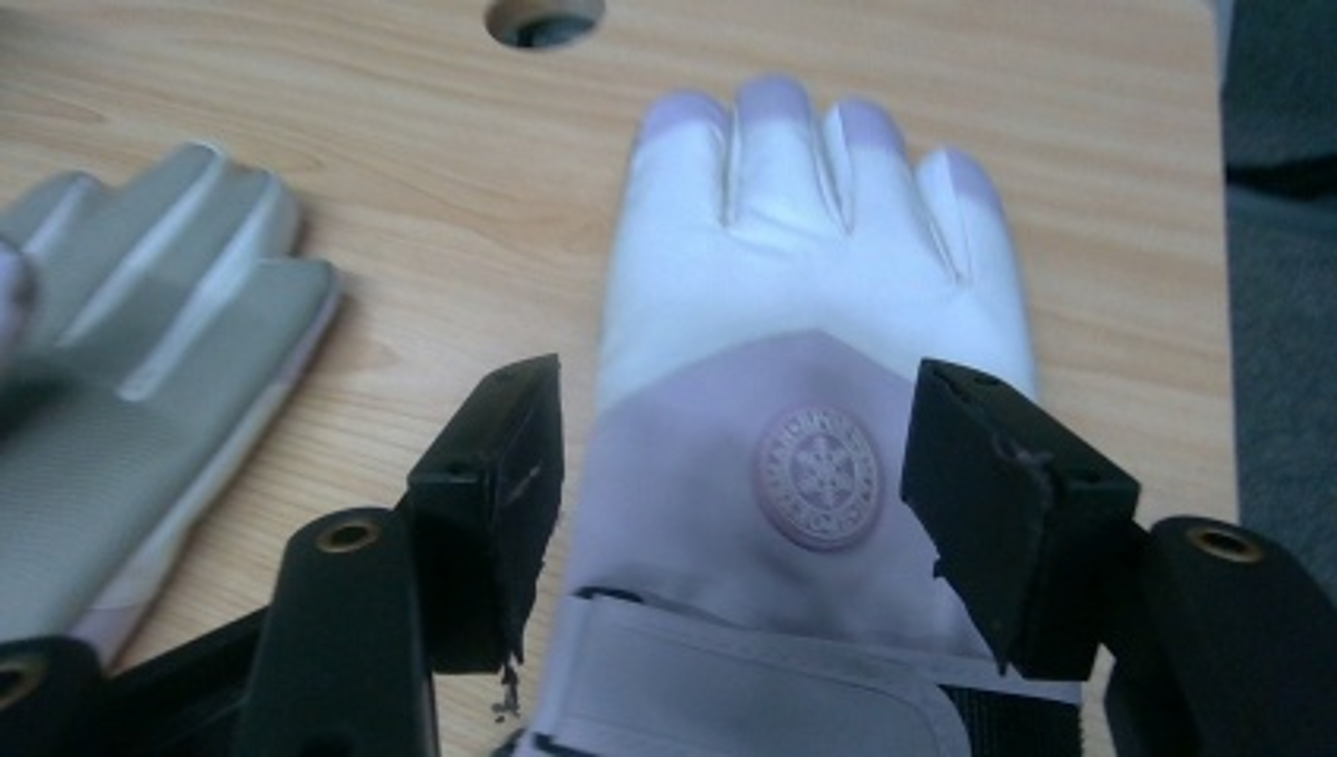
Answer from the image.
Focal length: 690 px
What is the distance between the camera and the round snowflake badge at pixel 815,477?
0.14 meters.
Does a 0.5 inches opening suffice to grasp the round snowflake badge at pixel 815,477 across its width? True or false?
False.
